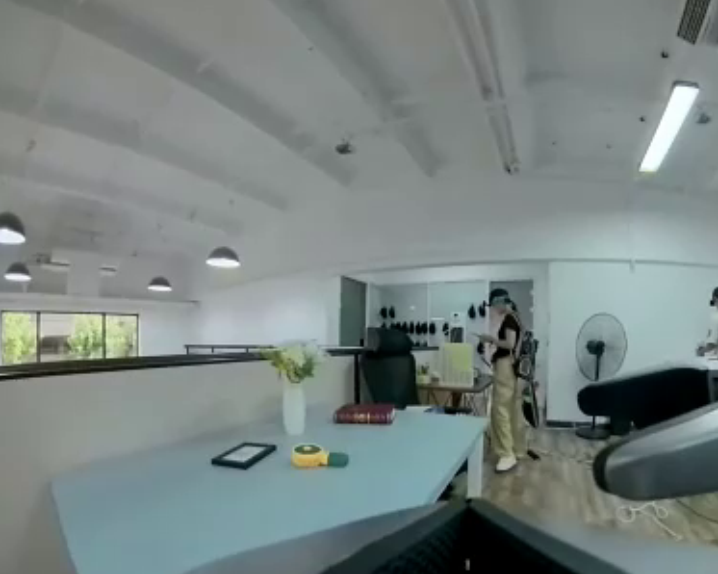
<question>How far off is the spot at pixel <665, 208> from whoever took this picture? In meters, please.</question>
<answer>2.276</answer>
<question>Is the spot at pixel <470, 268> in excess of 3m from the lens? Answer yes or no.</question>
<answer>Yes</answer>
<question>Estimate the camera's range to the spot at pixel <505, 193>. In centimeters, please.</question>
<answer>345.2</answer>
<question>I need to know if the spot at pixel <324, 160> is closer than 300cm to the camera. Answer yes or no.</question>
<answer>No</answer>
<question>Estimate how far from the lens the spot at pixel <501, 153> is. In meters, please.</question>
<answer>3.153</answer>
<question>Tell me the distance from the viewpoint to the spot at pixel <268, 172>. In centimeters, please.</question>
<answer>457.9</answer>
